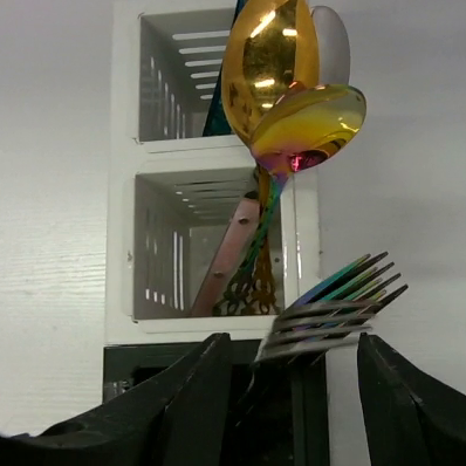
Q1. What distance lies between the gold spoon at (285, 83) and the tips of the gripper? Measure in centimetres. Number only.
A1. 11.6

